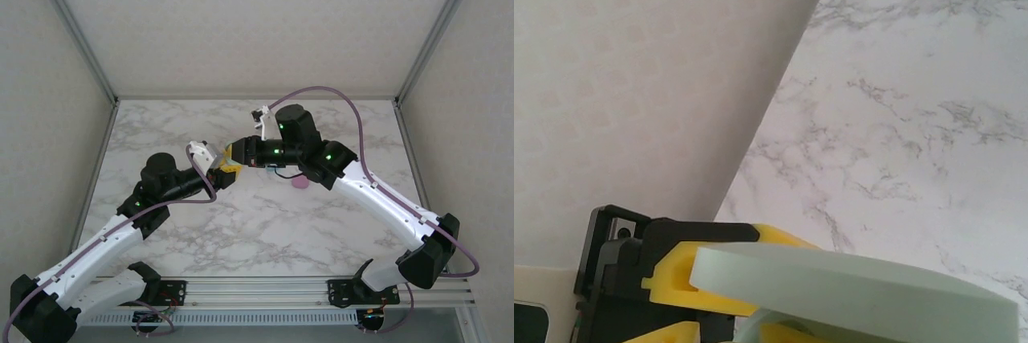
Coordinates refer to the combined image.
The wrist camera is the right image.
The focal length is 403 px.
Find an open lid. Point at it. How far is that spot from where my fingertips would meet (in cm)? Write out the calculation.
Where the fingertips would meet: pixel (733, 336), depth ~ 9.4 cm
Open lid: pixel (855, 297), depth ~ 5.5 cm
Ahead = object depth - fingertip depth = 5.5 - 9.4 = -3.9 cm
Right of the fingertips ~ 1.6 cm
Down from the fingertips ~ -2.0 cm
Straight-line distance = sqrt(ahead**2 + right**2 + down**2) = sqrt((-3.9)**2 + 1.6**2 + (-2.0)**2) = 4.7 cm
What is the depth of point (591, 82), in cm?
57.3
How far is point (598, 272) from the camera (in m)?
0.138
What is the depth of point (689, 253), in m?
0.122
